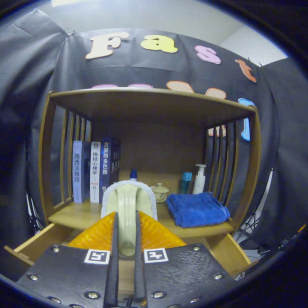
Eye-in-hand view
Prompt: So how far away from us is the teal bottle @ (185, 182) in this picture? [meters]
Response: About 0.551 m

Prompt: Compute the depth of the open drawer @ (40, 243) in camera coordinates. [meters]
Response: About 0.182 m

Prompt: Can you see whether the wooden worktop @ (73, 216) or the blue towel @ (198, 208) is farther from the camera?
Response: The blue towel

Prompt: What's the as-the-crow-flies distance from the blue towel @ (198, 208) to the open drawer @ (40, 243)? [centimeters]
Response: About 45.5 cm

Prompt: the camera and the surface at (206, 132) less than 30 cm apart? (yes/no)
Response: No

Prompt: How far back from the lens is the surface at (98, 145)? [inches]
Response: About 17.7 in

